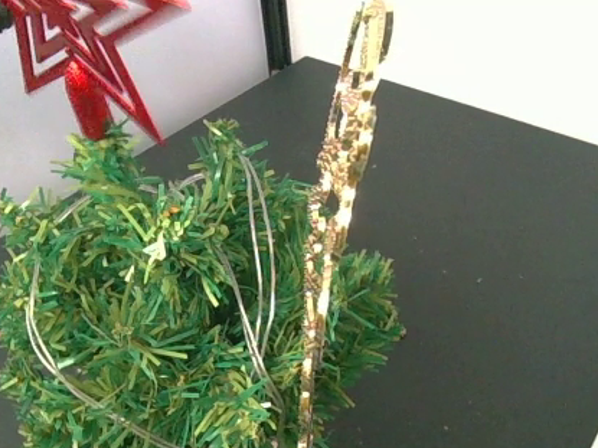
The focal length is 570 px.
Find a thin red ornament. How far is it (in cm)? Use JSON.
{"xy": [85, 95], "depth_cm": 18.0}
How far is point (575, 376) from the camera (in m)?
0.46
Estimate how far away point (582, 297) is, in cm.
50.9
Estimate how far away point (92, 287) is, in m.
0.23
